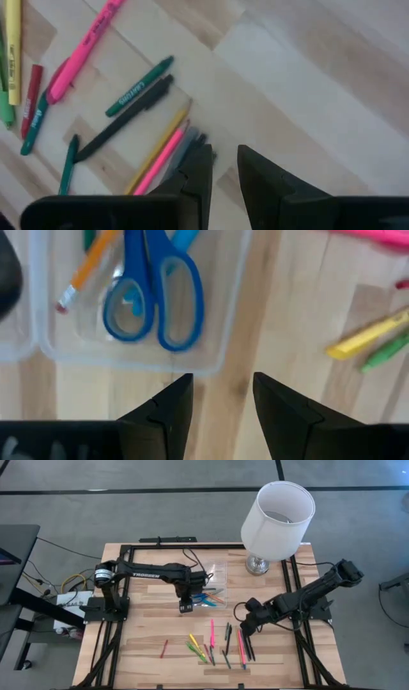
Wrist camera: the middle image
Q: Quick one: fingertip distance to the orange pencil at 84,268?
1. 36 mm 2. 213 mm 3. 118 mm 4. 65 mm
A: 3.
